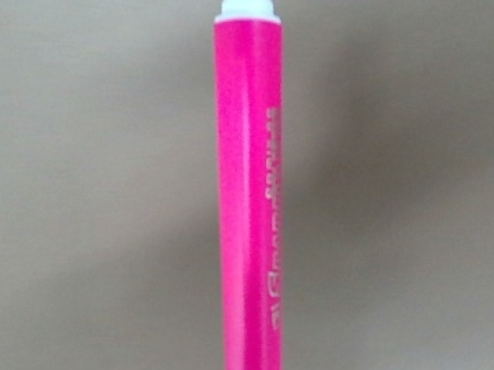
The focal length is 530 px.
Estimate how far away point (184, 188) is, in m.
0.26
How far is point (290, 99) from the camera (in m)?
0.24
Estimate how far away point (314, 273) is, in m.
0.29
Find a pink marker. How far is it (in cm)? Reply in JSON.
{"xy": [247, 26], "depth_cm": 11.0}
